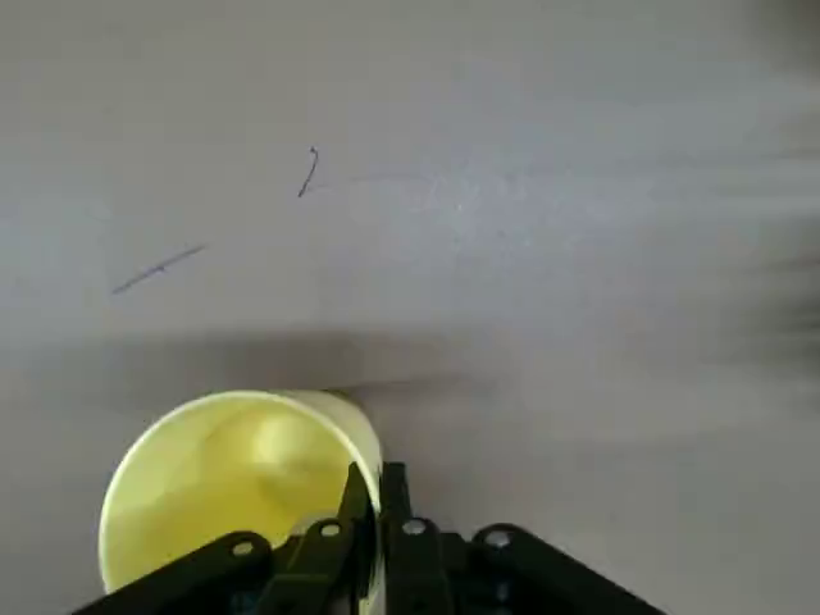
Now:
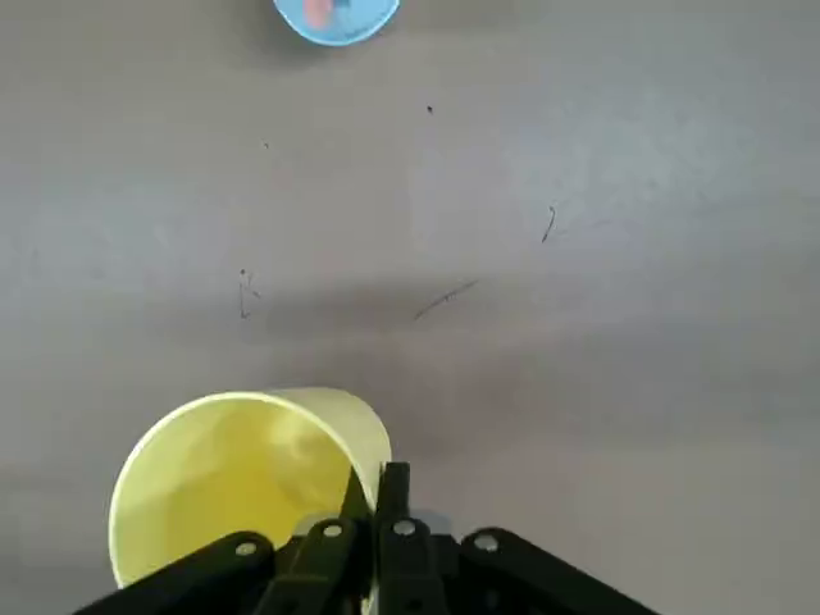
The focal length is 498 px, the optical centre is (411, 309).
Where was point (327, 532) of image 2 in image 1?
on the gripper
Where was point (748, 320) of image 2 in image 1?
[571, 317]
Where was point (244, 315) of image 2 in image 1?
out of view
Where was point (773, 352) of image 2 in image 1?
[602, 362]
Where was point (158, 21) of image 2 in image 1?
out of view
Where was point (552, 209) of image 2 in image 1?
[315, 146]
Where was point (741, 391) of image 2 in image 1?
[562, 415]
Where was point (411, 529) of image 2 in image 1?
on the gripper
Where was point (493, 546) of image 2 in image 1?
on the gripper
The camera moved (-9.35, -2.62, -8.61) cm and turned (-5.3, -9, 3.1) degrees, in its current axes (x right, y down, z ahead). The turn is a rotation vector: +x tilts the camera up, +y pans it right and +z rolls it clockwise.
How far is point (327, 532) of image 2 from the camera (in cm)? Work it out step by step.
In image 1: it moves with the camera, so can't triangulate
Depth ≈ 10.8 cm
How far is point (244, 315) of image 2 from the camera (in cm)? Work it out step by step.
In image 1: out of view, so can't triangulate
Depth ≈ 32.6 cm
